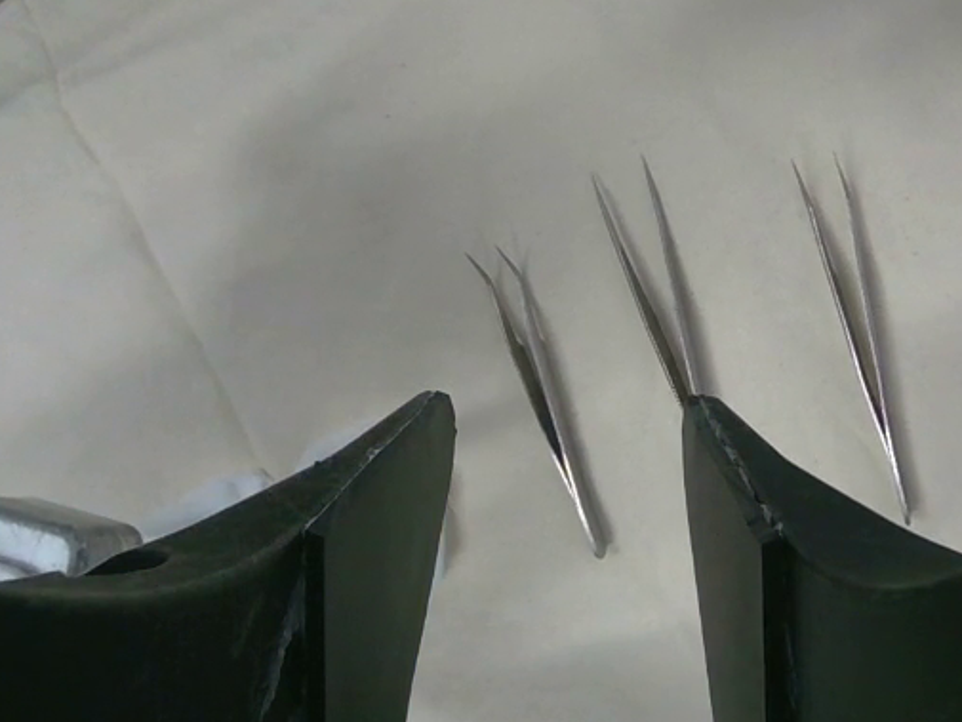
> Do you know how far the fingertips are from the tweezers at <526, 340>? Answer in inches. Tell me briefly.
My estimate: 5.4 inches.
